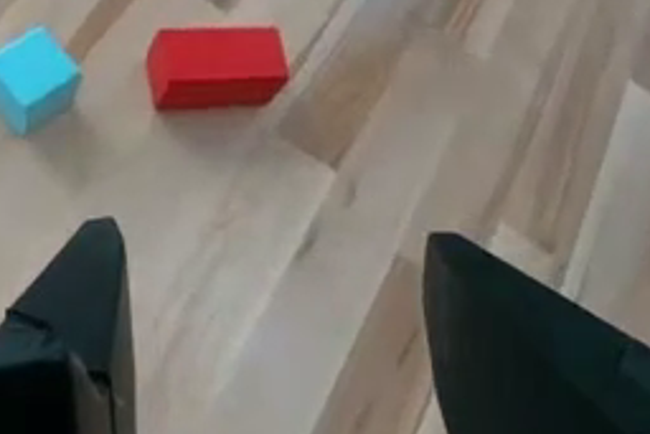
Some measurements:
<question>Is the red block @ 214,69 found to the left or right of the teal block @ 29,72 in this wrist-cam image?</question>
<answer>right</answer>
<question>Is the red block @ 214,69 too wide to fit between the fingers when they open to 2.6 cm?</question>
<answer>Yes.</answer>
